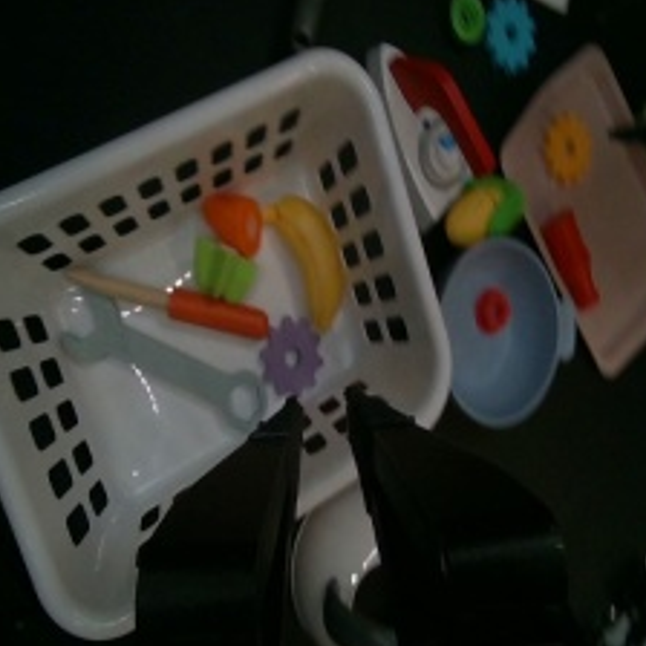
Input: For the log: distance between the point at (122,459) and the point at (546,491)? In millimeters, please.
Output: 410 millimeters.
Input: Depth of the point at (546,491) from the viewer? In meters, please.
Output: 0.466 meters.
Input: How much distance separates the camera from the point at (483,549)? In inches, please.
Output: 2.8 inches.
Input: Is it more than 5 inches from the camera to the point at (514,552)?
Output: No.
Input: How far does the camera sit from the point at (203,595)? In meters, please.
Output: 0.068 meters.
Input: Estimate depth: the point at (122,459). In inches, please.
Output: 13.8 inches.
